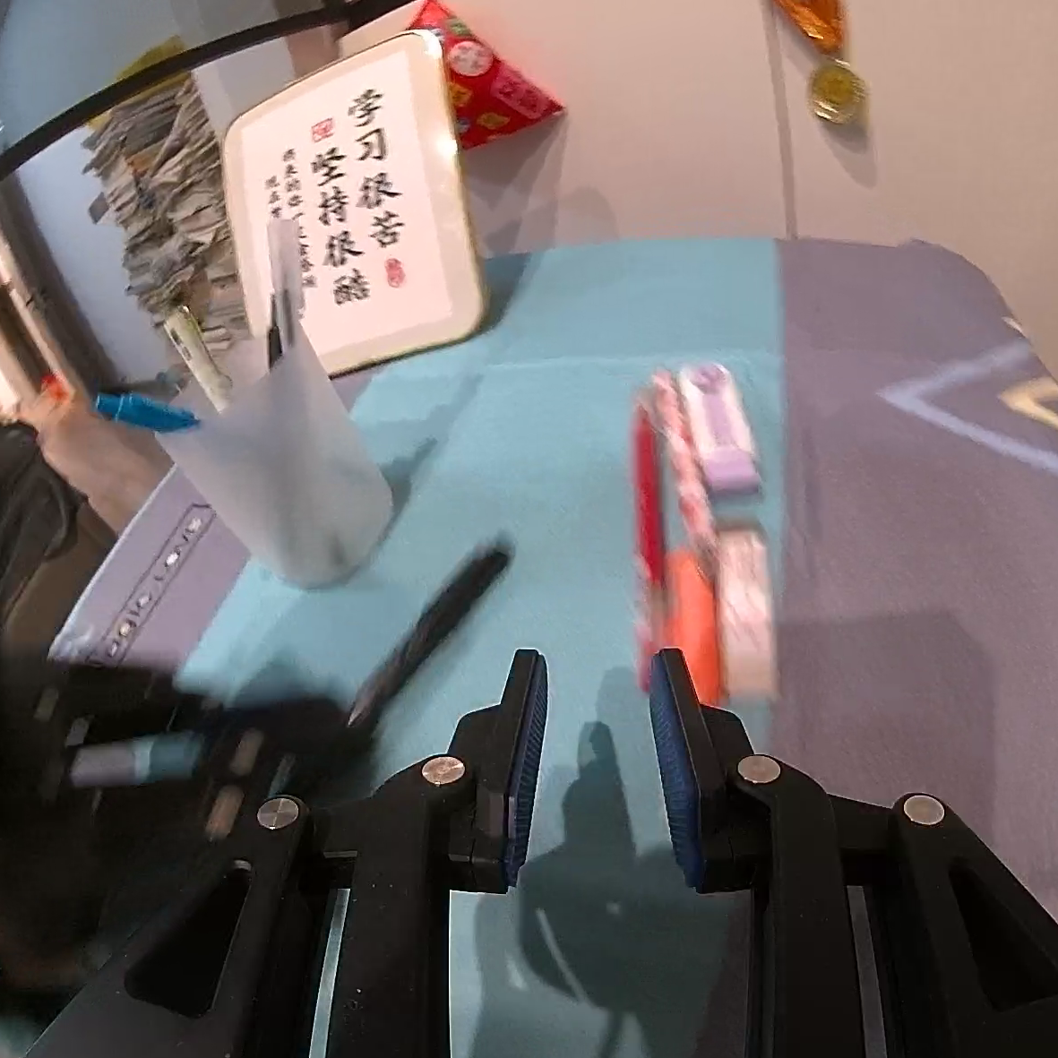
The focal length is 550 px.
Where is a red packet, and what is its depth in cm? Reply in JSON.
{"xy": [492, 98], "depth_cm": 42.4}
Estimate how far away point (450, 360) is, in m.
0.33
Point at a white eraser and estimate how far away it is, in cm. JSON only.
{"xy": [745, 599], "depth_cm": 16.6}
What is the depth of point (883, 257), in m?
0.33
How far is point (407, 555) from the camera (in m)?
0.22
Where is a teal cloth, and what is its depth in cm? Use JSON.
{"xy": [591, 967], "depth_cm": 10.9}
